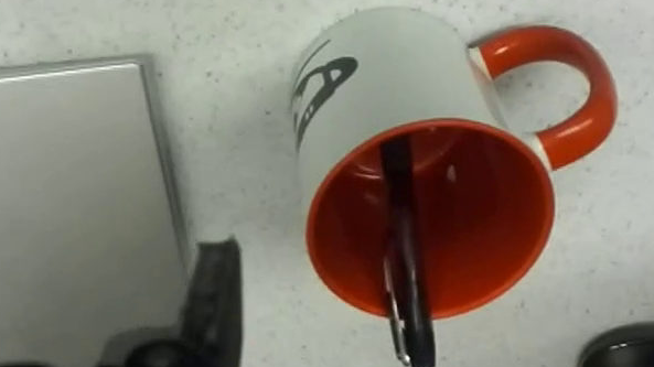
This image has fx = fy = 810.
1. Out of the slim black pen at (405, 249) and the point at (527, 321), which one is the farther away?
the point at (527, 321)
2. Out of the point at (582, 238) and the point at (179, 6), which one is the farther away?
the point at (582, 238)
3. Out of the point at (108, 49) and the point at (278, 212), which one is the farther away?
the point at (278, 212)
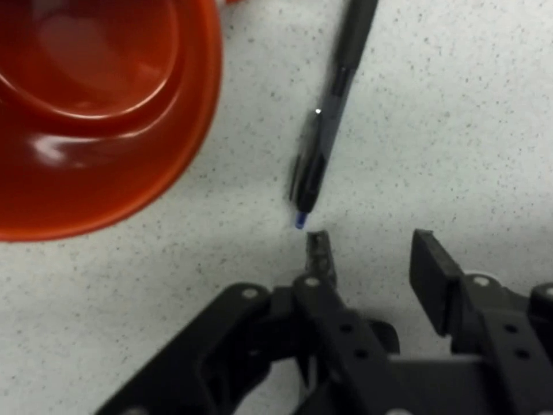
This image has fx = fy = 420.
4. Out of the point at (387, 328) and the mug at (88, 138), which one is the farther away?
the point at (387, 328)
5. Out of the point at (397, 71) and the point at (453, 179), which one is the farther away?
the point at (453, 179)
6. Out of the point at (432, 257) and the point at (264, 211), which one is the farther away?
the point at (264, 211)
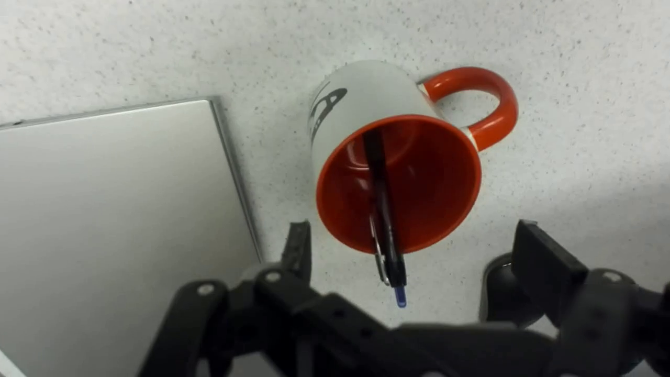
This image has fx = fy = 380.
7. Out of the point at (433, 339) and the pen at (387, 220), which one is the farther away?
the pen at (387, 220)
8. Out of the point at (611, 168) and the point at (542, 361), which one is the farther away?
the point at (611, 168)
